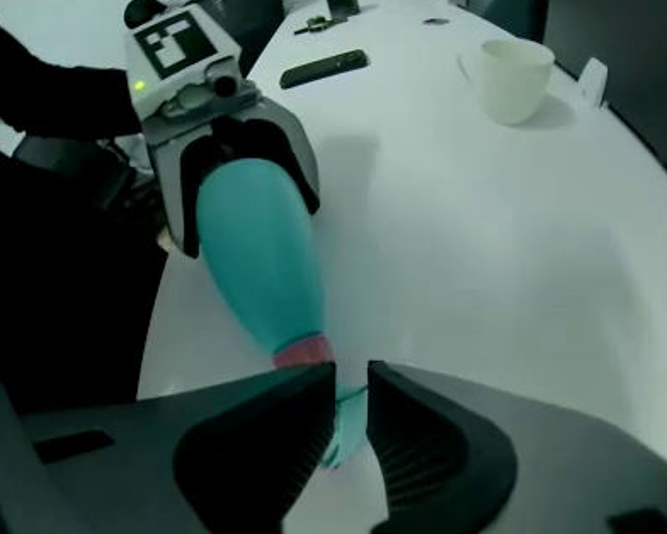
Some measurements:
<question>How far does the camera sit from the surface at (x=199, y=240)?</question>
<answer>Close to 17.7cm.</answer>
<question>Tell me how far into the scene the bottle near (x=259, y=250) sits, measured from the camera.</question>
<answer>The camera is 15.9cm from the bottle near (x=259, y=250).</answer>
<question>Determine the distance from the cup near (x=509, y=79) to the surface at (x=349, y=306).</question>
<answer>It's about 26.9cm.</answer>
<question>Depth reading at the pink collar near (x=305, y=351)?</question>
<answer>Somewhere near 15.9cm.</answer>
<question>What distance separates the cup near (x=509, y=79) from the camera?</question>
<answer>Depth: 18.1cm.</answer>
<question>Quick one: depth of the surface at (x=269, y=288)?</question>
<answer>The camera is 15.8cm from the surface at (x=269, y=288).</answer>
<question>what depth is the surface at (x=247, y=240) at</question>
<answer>Depth: 15.9cm.</answer>
